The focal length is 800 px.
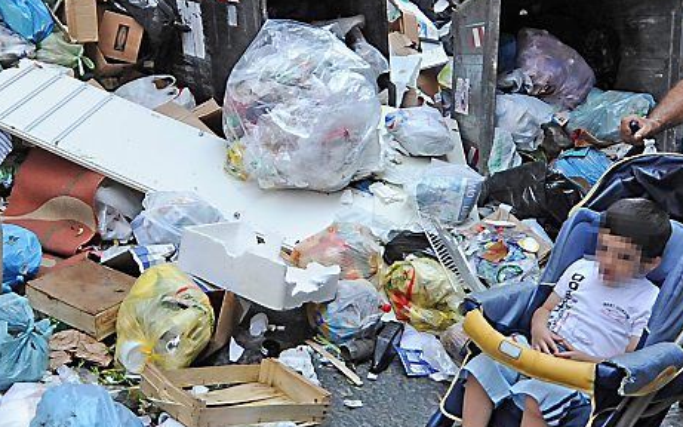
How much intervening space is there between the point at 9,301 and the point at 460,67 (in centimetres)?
280

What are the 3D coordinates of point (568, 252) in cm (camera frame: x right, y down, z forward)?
(64, 11, 234)

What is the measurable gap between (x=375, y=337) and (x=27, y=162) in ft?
6.10

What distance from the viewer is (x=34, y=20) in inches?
168

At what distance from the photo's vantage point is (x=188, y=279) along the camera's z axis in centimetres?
295

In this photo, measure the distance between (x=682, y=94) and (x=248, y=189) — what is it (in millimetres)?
1891

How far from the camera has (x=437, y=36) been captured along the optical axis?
6034 millimetres

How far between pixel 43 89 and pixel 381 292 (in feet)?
6.45

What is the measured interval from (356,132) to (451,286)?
916 mm

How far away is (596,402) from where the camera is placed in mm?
1929

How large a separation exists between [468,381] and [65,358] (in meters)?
1.42

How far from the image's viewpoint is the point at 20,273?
3.19 metres

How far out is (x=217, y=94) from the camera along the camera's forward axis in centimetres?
455

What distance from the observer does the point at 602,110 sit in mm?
4458

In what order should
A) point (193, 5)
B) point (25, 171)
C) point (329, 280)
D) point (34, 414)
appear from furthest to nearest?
point (193, 5) → point (25, 171) → point (329, 280) → point (34, 414)

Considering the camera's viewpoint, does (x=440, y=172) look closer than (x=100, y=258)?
No

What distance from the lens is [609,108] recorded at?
14.6 ft

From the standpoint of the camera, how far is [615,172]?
8.49 ft

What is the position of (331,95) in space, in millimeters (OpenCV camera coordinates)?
(-53, -558, 3750)

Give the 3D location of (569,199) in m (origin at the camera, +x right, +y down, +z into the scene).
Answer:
(1.14, -0.08, 4.13)

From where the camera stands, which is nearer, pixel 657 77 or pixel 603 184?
pixel 603 184

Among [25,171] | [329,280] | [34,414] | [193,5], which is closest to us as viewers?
[34,414]

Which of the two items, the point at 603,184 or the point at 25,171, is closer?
the point at 603,184
